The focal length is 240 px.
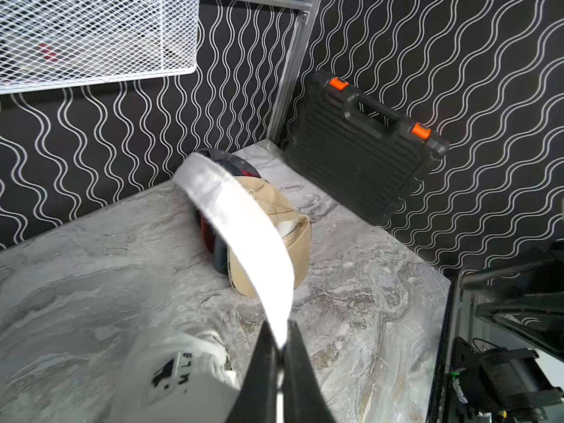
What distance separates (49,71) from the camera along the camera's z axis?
226 mm

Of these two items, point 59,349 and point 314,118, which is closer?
point 59,349

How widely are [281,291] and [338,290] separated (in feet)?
1.639

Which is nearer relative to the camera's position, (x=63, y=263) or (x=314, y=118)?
(x=63, y=263)

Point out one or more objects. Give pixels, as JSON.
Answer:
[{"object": "white strap", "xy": [238, 234]}]

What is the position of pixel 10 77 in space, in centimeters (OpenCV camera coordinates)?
(-24.7, -11.4, 20.9)

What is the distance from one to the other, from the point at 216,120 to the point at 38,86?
0.433 meters

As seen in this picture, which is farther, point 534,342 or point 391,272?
point 391,272

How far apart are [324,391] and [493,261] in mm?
548

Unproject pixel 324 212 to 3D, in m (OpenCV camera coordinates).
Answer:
(0.123, 0.001, 0.691)

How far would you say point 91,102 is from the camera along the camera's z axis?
38.3 centimetres

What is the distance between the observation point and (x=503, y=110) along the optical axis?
1.568 ft

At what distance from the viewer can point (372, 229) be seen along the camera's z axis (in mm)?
707

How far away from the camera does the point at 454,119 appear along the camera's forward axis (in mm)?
537

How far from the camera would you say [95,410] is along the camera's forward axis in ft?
1.060

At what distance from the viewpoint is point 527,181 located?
50.5 cm

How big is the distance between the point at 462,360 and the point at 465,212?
1.053 feet

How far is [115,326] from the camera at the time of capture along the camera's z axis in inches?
15.04
